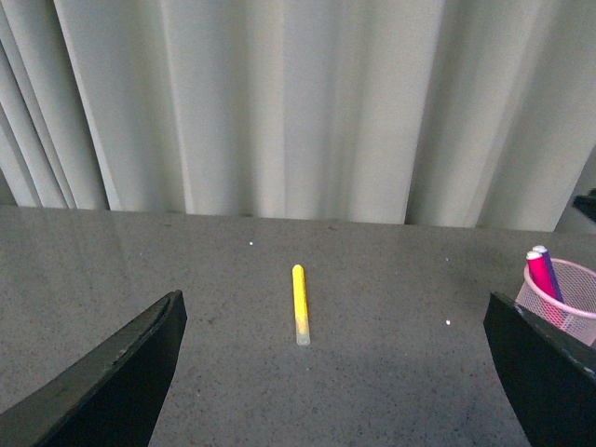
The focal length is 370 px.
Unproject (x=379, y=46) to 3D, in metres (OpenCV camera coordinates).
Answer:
(0.113, -0.252, 0.509)

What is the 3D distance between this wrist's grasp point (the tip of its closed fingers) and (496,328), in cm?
4.3

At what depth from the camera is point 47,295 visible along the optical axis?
478 mm

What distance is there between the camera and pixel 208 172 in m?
0.620

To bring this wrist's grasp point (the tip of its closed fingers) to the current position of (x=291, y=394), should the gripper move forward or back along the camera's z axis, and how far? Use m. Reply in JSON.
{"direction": "forward", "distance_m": 0.268}

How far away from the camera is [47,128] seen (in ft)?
1.851

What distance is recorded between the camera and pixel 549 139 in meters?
0.582

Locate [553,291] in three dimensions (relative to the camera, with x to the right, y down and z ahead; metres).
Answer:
(0.277, 0.067, 0.398)

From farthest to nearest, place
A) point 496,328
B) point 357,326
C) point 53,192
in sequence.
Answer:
point 53,192 → point 357,326 → point 496,328

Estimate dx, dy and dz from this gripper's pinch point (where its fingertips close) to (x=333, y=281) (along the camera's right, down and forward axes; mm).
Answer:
(42, 52, 419)

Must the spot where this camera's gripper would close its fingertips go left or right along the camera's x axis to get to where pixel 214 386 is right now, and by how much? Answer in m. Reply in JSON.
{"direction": "left", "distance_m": 0.093}

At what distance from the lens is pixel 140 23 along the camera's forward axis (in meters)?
0.521

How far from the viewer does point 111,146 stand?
1.923 ft

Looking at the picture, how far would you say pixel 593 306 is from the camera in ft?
1.337

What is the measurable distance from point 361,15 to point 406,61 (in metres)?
0.089

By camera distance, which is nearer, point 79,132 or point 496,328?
point 496,328

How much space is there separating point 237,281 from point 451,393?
292mm

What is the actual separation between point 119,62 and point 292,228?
14.21 inches

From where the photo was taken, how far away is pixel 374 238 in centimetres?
61.9

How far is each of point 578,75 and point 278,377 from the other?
584mm

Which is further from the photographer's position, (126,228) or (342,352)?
(126,228)

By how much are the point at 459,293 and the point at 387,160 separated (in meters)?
0.229

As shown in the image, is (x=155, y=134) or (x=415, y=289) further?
(x=155, y=134)

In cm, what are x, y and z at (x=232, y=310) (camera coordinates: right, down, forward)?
(-8.2, 10.2, 46.6)

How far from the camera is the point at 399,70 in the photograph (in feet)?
1.684

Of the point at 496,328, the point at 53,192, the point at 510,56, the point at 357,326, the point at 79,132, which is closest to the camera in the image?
the point at 496,328

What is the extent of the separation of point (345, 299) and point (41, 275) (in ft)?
1.378
